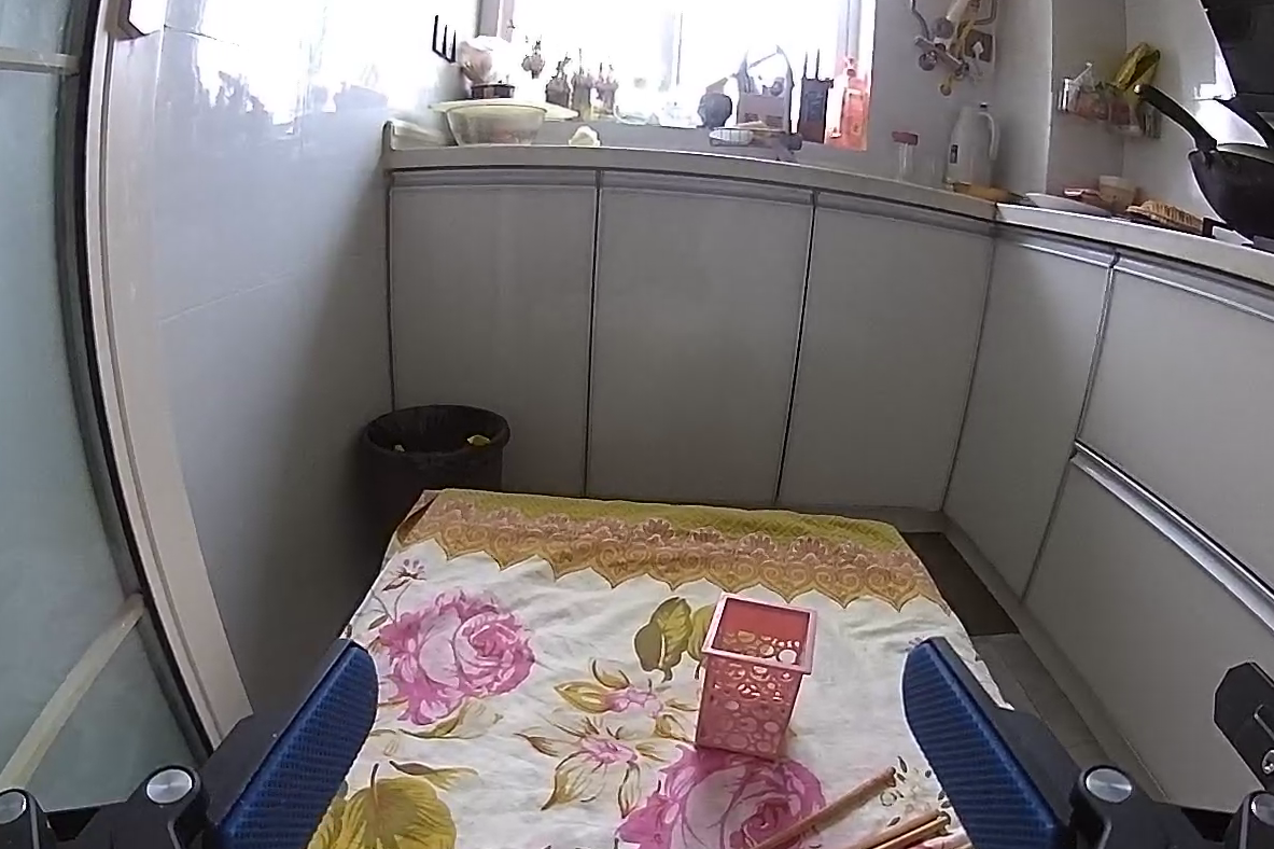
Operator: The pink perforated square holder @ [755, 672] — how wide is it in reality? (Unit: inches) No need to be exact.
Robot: Approximately 3in.
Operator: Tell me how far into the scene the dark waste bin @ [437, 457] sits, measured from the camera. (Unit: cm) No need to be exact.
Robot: Approximately 100cm.
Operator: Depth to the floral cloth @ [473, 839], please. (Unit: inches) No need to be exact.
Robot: It's roughly 15in from the lens.
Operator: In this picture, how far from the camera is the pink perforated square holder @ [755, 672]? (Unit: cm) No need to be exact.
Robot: 45cm.
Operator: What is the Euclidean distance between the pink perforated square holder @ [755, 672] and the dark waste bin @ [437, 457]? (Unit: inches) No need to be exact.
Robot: Approximately 28in.
